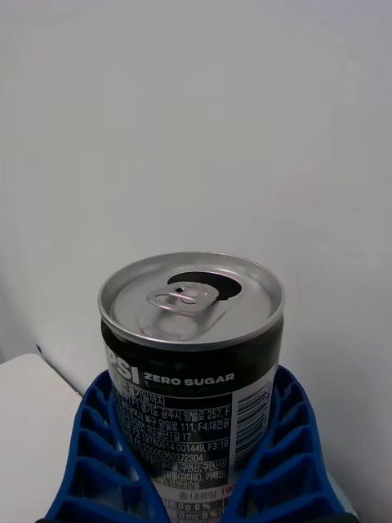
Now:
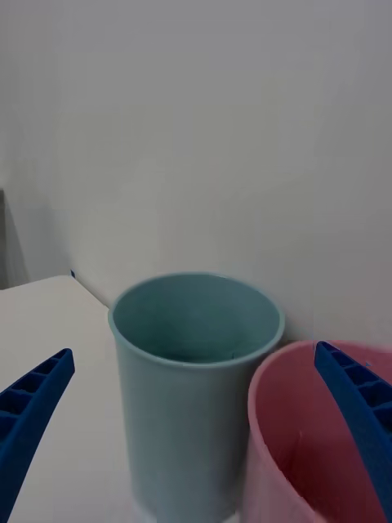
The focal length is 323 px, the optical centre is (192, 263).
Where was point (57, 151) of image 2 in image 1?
out of view
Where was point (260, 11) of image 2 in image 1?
out of view
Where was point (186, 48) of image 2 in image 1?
[126, 71]
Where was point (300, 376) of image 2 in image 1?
out of view
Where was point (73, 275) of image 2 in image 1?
[39, 351]
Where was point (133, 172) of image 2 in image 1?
[84, 244]
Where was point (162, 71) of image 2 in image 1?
[97, 108]
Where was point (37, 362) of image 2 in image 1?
out of view
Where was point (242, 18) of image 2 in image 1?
[211, 11]
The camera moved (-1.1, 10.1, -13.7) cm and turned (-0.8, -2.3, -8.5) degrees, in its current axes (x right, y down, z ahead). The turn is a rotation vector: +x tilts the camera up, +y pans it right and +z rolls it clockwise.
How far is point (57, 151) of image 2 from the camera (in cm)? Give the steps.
Match in image 1: out of view, so can't triangulate
Depth by eye: about 75.3 cm
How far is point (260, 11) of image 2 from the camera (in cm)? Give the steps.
Match in image 1: out of view, so can't triangulate
Depth by eye: about 29.2 cm
